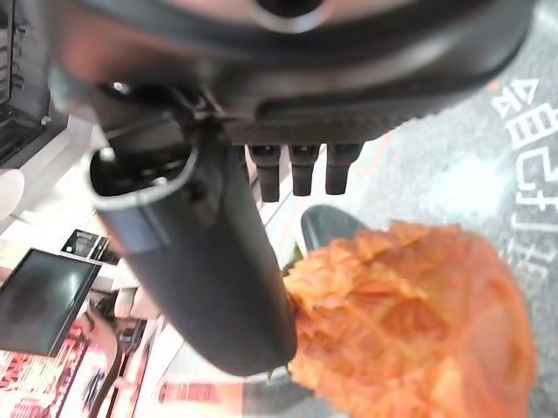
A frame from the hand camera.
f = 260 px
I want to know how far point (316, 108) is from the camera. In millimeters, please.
I'd say 54 mm.
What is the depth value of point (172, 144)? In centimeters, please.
Its depth is about 5.5 cm.
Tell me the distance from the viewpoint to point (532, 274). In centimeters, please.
Depth: 11.6 cm.
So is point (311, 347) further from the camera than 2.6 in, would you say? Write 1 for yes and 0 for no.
1
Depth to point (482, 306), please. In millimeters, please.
Approximately 112 mm.
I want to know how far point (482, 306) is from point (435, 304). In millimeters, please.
approx 29 mm
